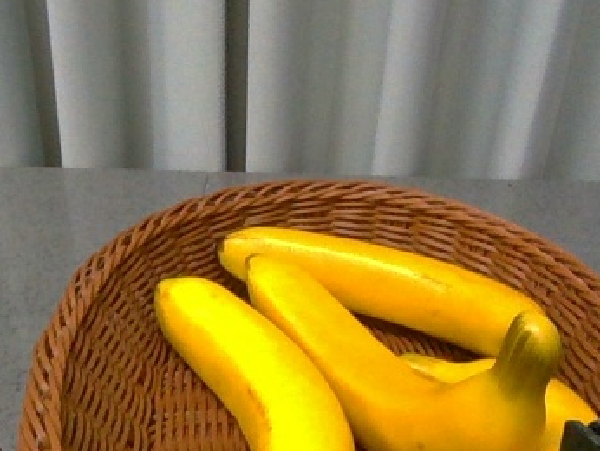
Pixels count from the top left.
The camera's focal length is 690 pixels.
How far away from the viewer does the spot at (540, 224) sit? 58.1 cm
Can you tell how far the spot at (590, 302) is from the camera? 34.5 cm
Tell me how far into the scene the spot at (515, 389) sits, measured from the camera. 24.5 cm
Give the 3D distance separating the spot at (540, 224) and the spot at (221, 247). 29.4 cm
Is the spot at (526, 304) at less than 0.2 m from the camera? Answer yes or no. No
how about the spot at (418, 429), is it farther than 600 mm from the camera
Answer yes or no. No
